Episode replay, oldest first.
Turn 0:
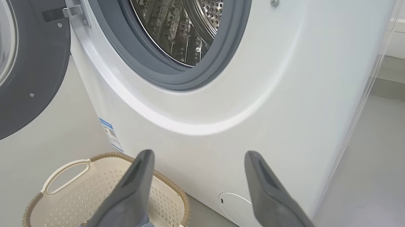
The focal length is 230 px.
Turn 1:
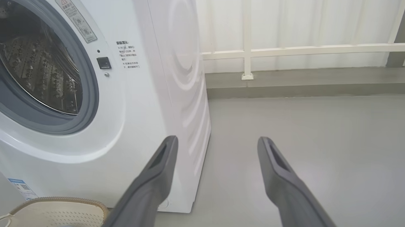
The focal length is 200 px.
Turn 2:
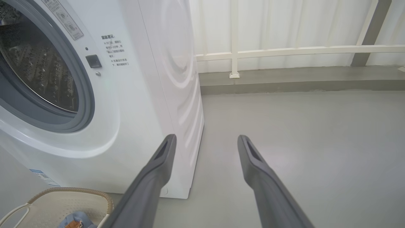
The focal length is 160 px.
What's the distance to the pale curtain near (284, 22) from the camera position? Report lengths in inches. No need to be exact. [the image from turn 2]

38 inches

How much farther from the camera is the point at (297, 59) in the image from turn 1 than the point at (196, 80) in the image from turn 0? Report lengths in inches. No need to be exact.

37 inches

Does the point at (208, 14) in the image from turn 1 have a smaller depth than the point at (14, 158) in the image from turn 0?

nope

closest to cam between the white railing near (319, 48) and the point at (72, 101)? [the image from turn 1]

the point at (72, 101)

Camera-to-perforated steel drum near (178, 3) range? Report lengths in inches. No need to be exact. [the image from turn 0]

26 inches

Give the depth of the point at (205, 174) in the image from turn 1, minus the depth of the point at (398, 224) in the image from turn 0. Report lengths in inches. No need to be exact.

10 inches

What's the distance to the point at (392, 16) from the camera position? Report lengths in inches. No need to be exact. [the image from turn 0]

7 inches

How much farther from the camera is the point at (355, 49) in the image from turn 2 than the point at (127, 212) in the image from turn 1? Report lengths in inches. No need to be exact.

34 inches

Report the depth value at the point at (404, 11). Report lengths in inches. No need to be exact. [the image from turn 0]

35 inches

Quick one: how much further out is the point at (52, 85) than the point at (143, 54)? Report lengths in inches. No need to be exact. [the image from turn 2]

12 inches

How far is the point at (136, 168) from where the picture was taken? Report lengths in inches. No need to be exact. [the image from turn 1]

19 inches

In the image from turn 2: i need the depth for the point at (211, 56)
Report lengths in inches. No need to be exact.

43 inches

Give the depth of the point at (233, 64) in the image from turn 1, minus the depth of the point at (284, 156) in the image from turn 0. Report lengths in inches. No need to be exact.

40 inches

